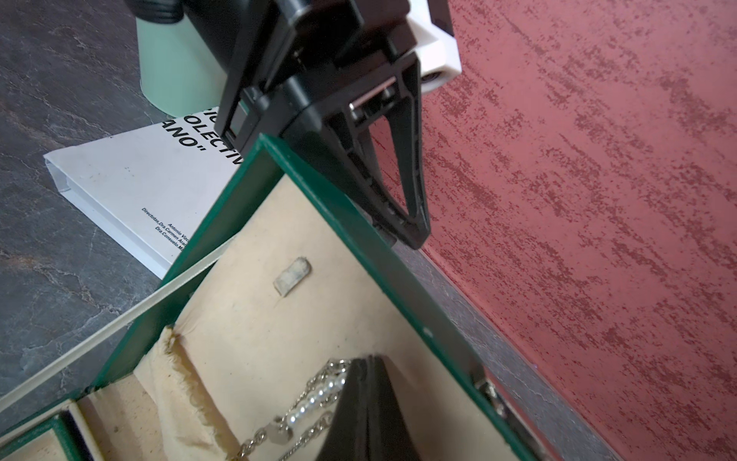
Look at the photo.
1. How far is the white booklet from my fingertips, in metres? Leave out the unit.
0.242
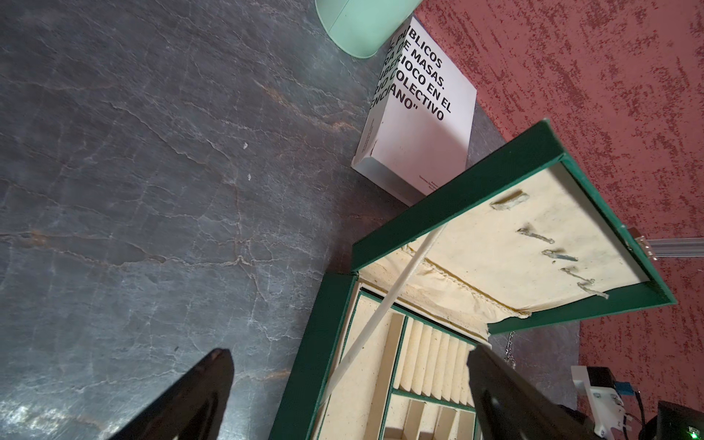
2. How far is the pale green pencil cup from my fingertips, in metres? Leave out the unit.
0.323
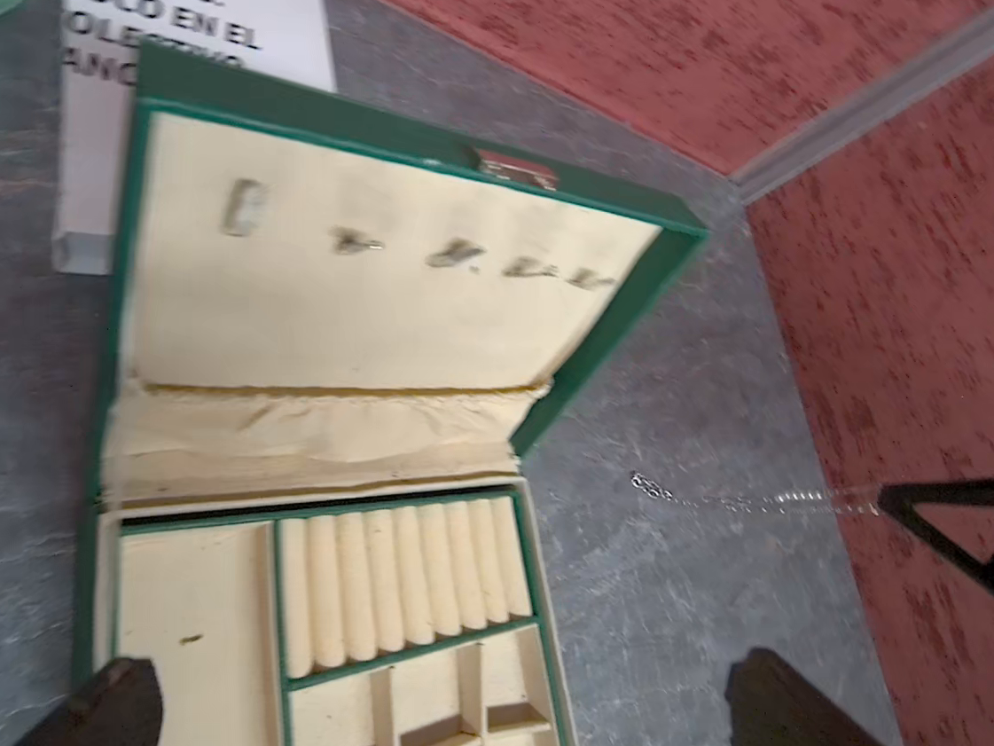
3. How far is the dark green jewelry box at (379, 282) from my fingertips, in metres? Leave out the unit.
0.161
